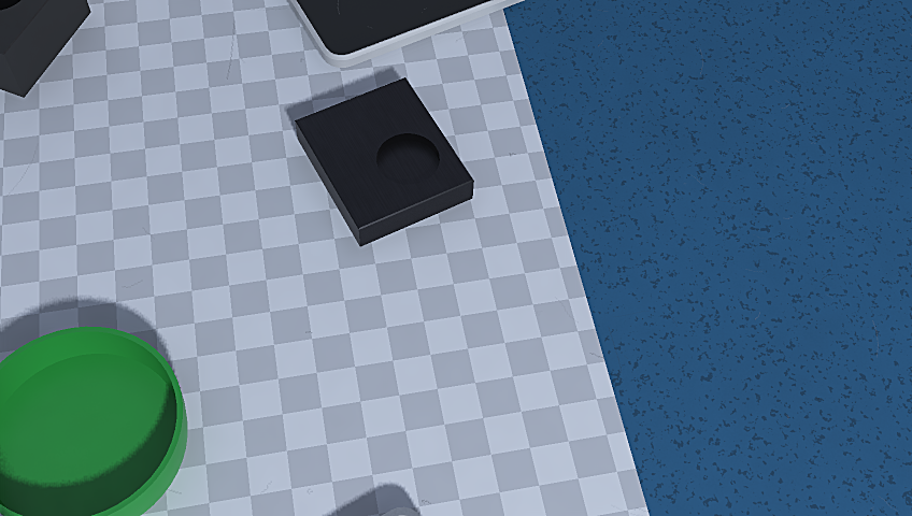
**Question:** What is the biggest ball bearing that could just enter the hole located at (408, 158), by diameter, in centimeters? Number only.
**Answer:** 2.7

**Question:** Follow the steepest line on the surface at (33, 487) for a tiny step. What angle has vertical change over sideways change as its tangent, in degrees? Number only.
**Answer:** 0

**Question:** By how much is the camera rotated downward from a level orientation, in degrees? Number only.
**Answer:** 59

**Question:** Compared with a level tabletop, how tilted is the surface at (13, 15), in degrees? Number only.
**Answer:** 0

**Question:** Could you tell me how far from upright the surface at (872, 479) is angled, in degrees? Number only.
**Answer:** 90

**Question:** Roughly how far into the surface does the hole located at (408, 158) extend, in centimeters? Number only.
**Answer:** 0.5

